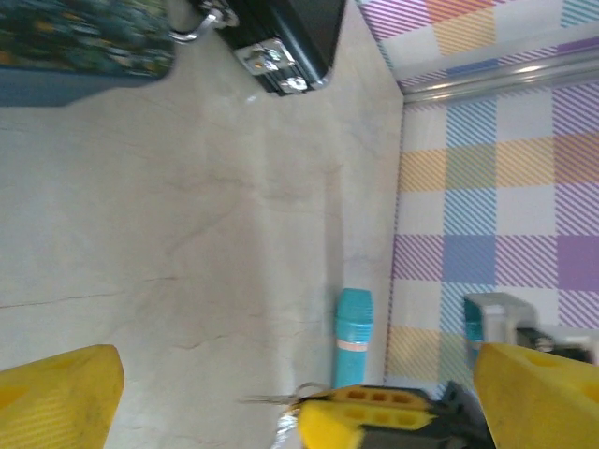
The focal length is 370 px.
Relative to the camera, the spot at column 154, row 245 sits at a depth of 23 centimetres.
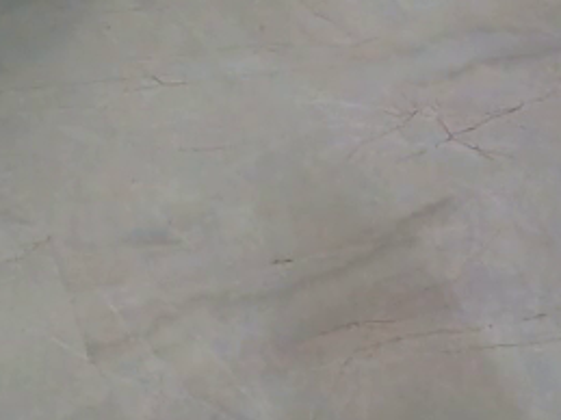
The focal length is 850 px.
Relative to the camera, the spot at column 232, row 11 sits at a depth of 27 centimetres.
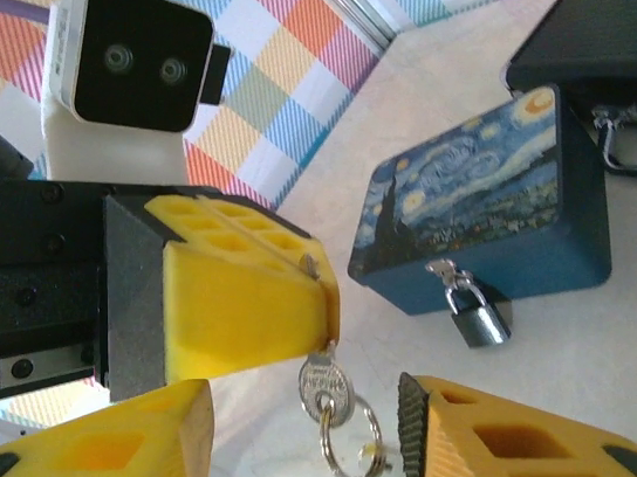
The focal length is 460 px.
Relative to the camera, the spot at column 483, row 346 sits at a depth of 34 centimetres.
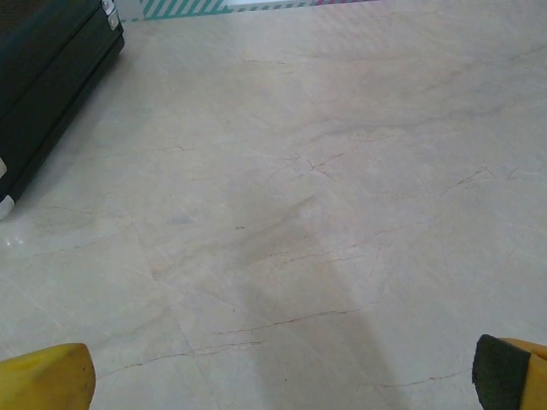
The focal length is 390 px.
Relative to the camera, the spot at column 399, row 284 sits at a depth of 18 centimetres.
